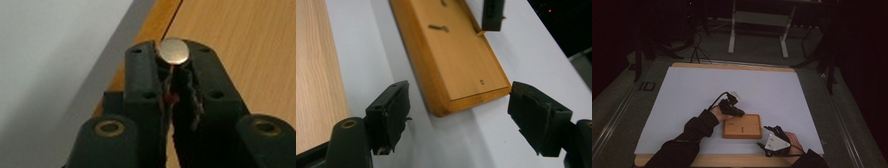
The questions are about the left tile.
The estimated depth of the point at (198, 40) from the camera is 0.133 meters.
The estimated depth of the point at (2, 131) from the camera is 0.124 meters.
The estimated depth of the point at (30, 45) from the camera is 0.137 meters.
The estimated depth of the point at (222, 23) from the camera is 0.138 meters.
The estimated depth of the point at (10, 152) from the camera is 0.123 meters.
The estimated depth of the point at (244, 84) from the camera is 0.128 meters.
